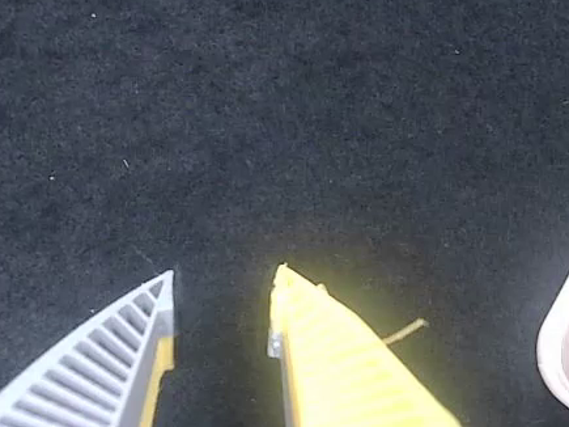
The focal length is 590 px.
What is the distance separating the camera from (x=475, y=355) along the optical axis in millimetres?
210

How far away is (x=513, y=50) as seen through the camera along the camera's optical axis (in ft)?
0.781

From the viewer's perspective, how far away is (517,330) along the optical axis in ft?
0.711

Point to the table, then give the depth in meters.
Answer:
(101, 55), 0.191 meters

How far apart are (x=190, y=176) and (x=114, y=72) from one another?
0.139 feet

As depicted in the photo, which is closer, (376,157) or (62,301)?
(62,301)

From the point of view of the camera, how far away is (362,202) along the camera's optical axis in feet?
0.685

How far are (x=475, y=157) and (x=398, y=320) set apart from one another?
68 millimetres

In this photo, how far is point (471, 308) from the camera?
0.213 m

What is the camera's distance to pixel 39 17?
7.38 inches

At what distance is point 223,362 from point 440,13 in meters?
0.153

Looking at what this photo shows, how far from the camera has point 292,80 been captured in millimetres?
209

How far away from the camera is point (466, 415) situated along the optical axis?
0.205m

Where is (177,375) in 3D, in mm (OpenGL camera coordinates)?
(-33, -49, -181)

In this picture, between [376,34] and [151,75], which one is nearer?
[151,75]

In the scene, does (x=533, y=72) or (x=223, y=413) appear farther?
(x=533, y=72)

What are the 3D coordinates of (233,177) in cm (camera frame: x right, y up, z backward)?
(-1.7, 1.2, -19.7)

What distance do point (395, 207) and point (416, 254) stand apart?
0.018m
